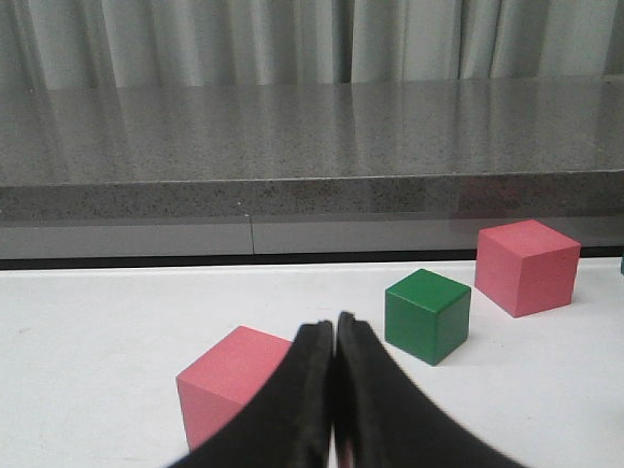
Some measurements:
If you cut the picture in two and binned the half with the green cube at 426,303, which half, right or left, did you bin? Return JSON.

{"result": "right"}

If this image were projected onto a thin translucent screen, which side of the green cube at 426,303 would the pink cube at 527,263 seem to be on, left or right, to someone standing behind the screen? Return JSON.

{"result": "left"}

If one sentence says the pink cube at 527,263 is not left of centre and another says the pink cube at 527,263 is not right of centre, which sentence is correct, the second or the first? Return JSON.

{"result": "the first"}

